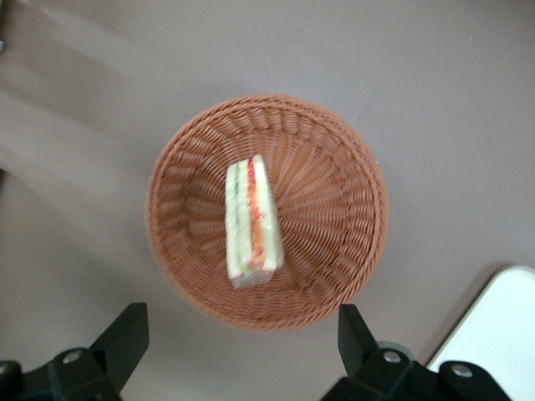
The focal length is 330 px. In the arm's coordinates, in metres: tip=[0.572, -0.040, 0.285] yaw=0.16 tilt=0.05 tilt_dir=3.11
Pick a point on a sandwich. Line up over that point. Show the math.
Sandwich: pixel (249, 219)
Where the gripper would land: (266, 228)
Error right in the image ~ -0.019 m
Error up in the image ~ 0.008 m
Image right, in the arm's axes = (cos(yaw), sin(yaw)) = (cos(0.16), sin(0.16)) = (0.987, 0.159)
Image up, in the arm's axes = (-sin(yaw), cos(yaw)) = (-0.159, 0.987)
Move = error right * image right + error up * image up = -0.019 * (0.987, 0.159) + 0.008 * (-0.159, 0.987) = (-0.020, 0.005) m
Target = tip + move = (0.572, -0.040) + (-0.020, 0.005) = (0.552, -0.035) m
Distance to move = sqrt((-0.020)**2 + 0.005**2) = 0.021 m
Lined up before the move (within 0.02 m)? 0.021 >= 0.02, so no
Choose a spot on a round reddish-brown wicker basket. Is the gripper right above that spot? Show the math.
Round reddish-brown wicker basket: pixel (334, 185)
Where the gripper would land: (266, 228)
Error right in the image ~ 0.083 m
Error up in the image ~ 0.037 m
Image right, in the arm's axes = (cos(yaw), sin(yaw)) = (cos(0.16), sin(0.16)) = (0.987, 0.159)
Image up, in the arm's axes = (-sin(yaw), cos(yaw)) = (-0.159, 0.987)
Move = error right * image right + error up * image up = 0.083 * (0.987, 0.159) + 0.037 * (-0.159, 0.987) = (0.076, 0.050) m
Target = tip + move = (0.572, -0.040) + (0.076, 0.050) = (0.648, 0.010) m
Distance to move = sqrt(0.076**2 + 0.050**2) = 0.091 m
Lined up (within 0.02 m)? 0.091 >= 0.02, so no
